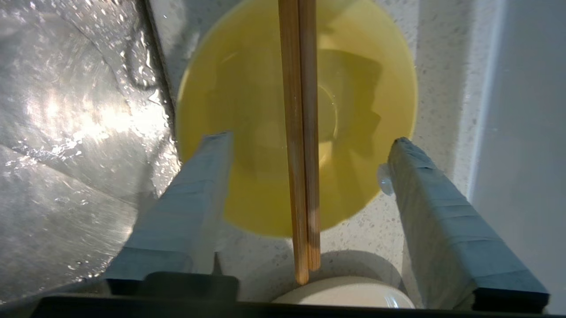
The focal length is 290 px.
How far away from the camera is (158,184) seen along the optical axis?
34.3 centimetres

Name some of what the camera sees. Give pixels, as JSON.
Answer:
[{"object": "sink", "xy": [66, 132]}, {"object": "chopsticks", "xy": [300, 132]}, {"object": "yellow bowl", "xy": [247, 106]}, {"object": "counter", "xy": [437, 88]}]
